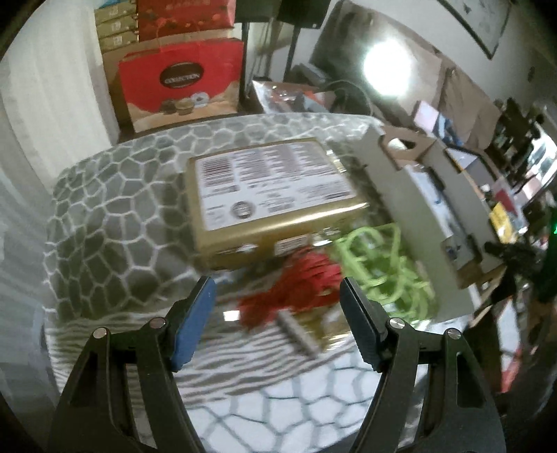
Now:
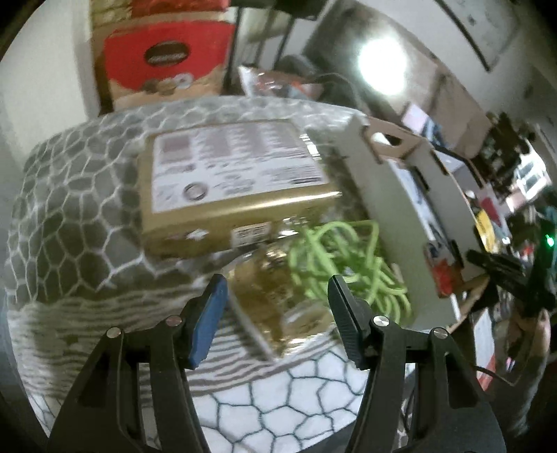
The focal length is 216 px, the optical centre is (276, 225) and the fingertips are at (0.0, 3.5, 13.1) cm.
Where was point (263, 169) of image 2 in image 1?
[299, 187]
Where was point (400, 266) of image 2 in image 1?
[423, 262]
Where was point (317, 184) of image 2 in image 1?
[347, 198]
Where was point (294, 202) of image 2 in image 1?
[329, 215]
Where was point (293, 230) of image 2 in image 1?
[328, 239]
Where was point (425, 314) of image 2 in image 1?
[448, 304]
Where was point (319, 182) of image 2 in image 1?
[348, 196]
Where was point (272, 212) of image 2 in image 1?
[311, 225]
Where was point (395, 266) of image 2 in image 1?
[419, 263]
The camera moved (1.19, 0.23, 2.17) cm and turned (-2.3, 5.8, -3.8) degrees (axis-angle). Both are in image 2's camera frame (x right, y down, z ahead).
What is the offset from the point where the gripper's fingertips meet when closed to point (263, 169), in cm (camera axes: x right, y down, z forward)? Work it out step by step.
Same point in image 1: (299, 187)
Lens distortion: small
Corrected for the turn = (299, 187) rotated by (2.3, -5.8, 3.8) degrees = (280, 179)
Parallax in x = 280 - 263 = 17 px
Pixels from centre = 280 - 276 = 4 px
Depth = (focal length × move right - pixels from centre × move ahead) / parallax = (216 × 1.19 - 4 × 2.17) / 17 = (257.04 - 8.68) / 17 = 248.36 / 17 = 14.6 cm
Right of the camera = (x - centre x) × depth / focal length = (263 - 276) × 14.6 / 216 = -0.9 cm
Down from the camera = (y - centre y) × depth / focal length = (169 - 225) × 14.6 / 216 = -3.8 cm
From the fingertips = (right, down, depth) - fingertips = (-0.9, -3.8, 14.6) - (0.0, 3.5, 13.1) = (-0.9, -7.3, 1.5) cm
Is that point where the fingertips would close? no
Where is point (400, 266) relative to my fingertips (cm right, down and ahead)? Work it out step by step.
Same point in image 1: (423, 262)
Lens distortion: too large to triangulate
Depth by eye ≈ 19.0 cm
Right of the camera ≈ 12.6 cm
Down from the camera ≈ 4.2 cm
From the fingertips = (right, down, depth) - fingertips = (12.6, 4.2, 19.0) - (0.0, 3.5, 13.1) = (12.6, 0.7, 5.9) cm
Is that point where the fingertips would close? no
